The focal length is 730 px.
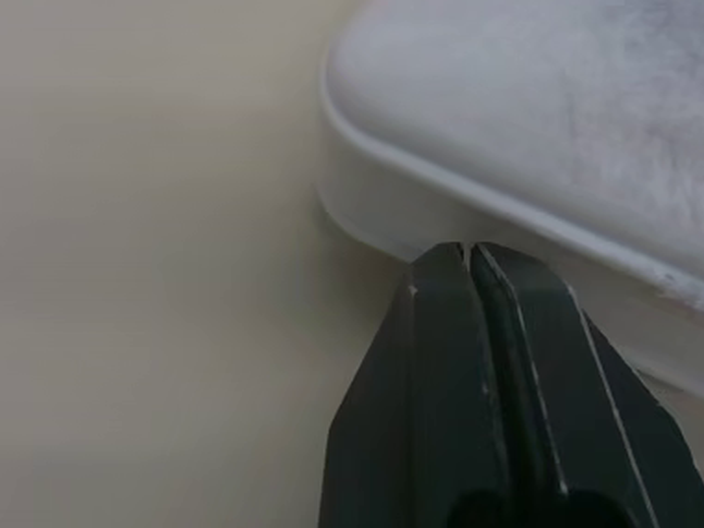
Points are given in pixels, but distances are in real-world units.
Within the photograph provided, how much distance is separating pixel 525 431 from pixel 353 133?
0.156 feet

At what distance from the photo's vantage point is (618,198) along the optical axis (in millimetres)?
85

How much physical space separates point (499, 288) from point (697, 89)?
1.80 inches

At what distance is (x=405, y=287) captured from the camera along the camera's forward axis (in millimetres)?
76

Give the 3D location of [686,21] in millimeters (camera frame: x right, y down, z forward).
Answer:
(49, -35, 101)

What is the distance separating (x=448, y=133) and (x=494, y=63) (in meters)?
0.01

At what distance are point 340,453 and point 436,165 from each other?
41mm

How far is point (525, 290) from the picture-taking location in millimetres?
73

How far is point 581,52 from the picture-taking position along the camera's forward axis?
9.6 centimetres

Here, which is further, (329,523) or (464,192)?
(464,192)

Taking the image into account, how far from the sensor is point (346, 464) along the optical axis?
0.207 ft

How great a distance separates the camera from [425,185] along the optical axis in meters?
0.09

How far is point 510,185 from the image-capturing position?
0.289 feet

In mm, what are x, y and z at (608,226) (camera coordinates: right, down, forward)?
(31, -5, 85)

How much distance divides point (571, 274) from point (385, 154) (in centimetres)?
2.8

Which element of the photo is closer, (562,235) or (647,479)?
(647,479)

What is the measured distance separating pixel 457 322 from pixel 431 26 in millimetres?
47

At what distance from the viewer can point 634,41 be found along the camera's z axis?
0.322 ft

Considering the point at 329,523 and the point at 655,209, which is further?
the point at 655,209

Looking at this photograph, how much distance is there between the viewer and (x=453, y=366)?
65mm

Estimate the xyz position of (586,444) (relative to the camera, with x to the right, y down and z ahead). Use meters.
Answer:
(0.019, 0.015, 0.059)
